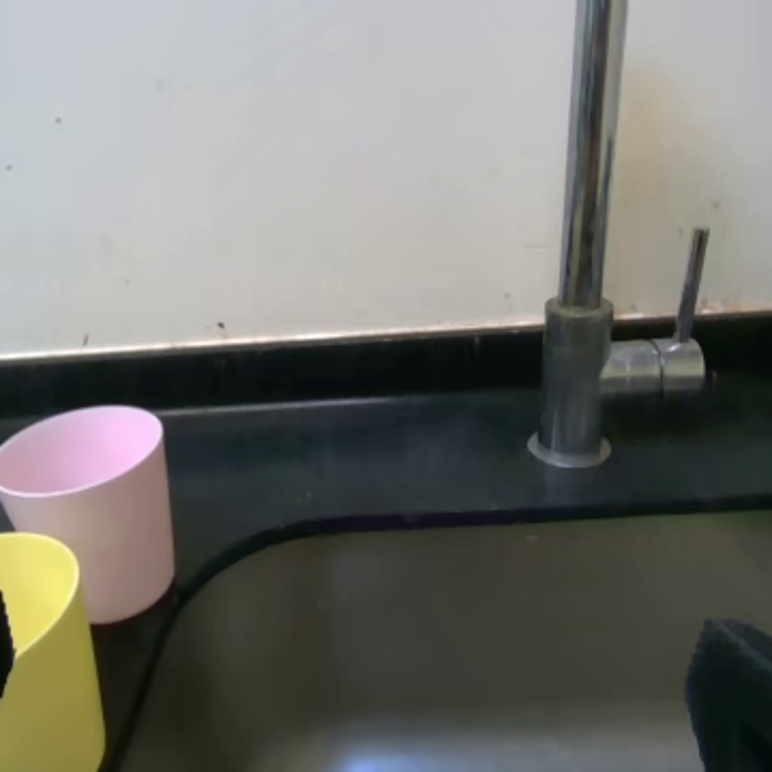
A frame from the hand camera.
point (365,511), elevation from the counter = 0 centimeters
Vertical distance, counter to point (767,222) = 10 centimeters
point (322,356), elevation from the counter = 4 centimeters
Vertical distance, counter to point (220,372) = 3 centimeters
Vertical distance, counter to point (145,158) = 17 centimeters
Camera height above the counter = 24 centimeters
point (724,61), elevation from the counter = 20 centimeters
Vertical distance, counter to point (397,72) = 21 centimeters
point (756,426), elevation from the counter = 0 centimeters
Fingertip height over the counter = 16 centimeters
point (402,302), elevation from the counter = 7 centimeters
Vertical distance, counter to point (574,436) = 2 centimeters
